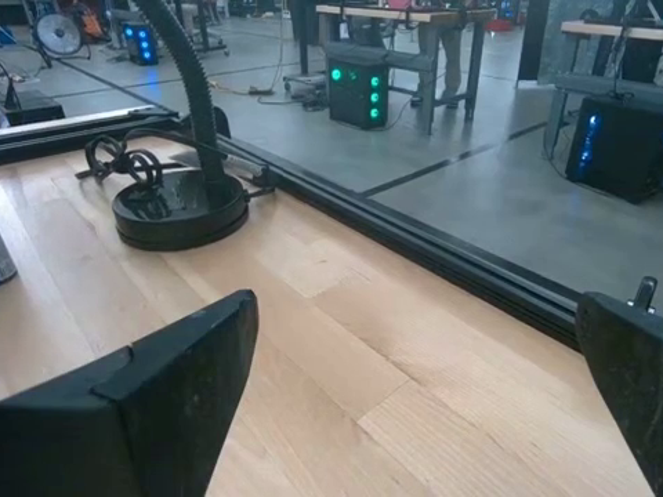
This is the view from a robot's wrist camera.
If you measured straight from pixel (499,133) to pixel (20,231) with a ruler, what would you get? roughly 327.0 cm
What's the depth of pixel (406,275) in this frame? roughly 38.5 cm
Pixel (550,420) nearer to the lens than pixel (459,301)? yes
